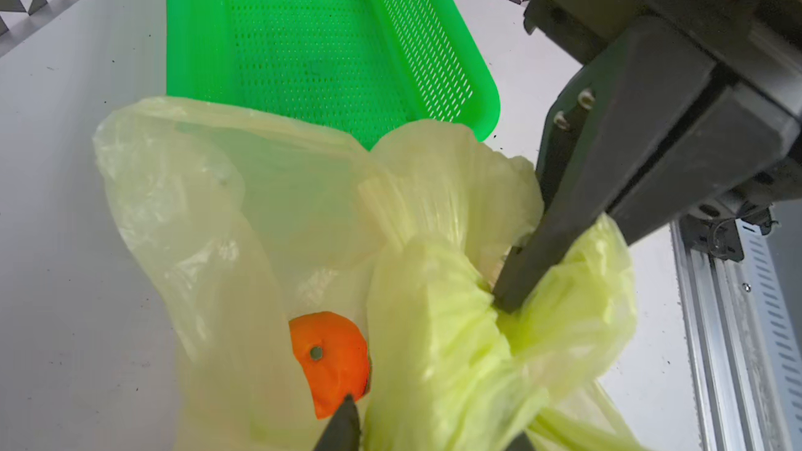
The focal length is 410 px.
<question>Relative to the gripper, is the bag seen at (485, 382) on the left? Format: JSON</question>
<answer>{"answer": false}</answer>
